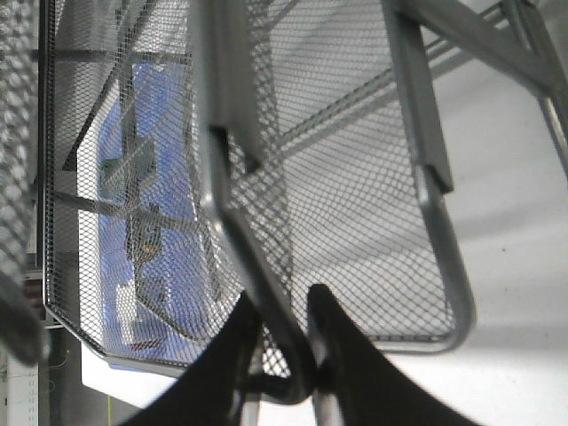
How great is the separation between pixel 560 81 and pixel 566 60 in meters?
0.013

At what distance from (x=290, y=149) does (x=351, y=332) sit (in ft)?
0.615

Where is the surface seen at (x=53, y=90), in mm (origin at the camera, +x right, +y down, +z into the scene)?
(-154, -76, 299)

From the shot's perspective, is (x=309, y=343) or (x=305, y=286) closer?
(x=309, y=343)

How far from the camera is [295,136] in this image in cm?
26.3

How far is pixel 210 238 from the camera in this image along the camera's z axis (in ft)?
0.813

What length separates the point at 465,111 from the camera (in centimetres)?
18.5

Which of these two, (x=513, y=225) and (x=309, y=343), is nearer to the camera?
(x=309, y=343)

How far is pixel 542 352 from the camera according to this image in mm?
158

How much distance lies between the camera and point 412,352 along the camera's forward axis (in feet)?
0.498

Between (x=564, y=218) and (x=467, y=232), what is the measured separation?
0.120ft

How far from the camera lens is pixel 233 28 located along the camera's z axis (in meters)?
0.080

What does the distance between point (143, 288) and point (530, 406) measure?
20.3cm

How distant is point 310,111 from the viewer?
252 mm

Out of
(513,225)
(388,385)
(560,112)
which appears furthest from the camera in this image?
(513,225)

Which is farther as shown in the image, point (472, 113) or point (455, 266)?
point (472, 113)

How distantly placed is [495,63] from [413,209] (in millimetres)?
80

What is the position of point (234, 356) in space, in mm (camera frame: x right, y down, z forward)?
(-8, 28, 79)

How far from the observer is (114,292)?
0.895 feet

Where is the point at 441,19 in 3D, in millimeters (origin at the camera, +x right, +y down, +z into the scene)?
(43, -49, 119)

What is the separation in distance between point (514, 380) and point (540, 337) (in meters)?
0.020

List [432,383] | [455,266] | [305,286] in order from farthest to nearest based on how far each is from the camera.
[305,286] → [432,383] → [455,266]

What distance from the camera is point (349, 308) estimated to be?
23.2 centimetres
